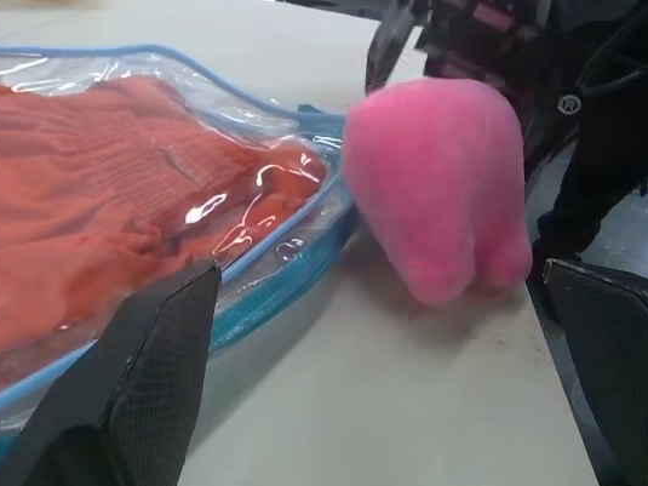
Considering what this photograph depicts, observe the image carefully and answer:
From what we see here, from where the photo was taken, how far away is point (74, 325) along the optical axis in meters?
0.137

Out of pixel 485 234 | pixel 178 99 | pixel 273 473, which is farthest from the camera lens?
pixel 178 99

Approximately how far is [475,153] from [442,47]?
10.0 cm

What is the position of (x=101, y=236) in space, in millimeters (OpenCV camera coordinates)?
(-73, -2, 158)

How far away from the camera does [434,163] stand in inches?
6.37

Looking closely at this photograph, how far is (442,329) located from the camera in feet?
0.629

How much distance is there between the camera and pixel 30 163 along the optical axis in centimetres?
18.3

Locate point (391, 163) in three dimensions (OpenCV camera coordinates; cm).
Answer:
(2.3, -2.8, 16.5)

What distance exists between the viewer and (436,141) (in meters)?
0.161

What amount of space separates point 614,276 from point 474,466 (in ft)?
0.294

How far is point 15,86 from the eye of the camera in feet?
0.869

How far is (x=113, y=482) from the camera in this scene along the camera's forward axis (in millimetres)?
57

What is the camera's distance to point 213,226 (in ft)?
0.600

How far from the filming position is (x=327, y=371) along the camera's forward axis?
0.537 ft

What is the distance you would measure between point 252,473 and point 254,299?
0.051 m

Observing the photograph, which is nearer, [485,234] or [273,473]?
[273,473]

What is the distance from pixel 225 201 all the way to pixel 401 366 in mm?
94

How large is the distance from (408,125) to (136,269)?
0.336 feet

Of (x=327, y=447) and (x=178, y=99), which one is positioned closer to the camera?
(x=327, y=447)

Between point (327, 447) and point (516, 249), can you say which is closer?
point (327, 447)

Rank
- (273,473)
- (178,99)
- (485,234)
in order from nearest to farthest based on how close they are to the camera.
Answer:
(273,473) < (485,234) < (178,99)

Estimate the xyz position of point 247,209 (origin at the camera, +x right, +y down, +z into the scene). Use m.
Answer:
(-0.031, -0.014, 0.195)

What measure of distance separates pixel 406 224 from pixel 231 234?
0.213 feet
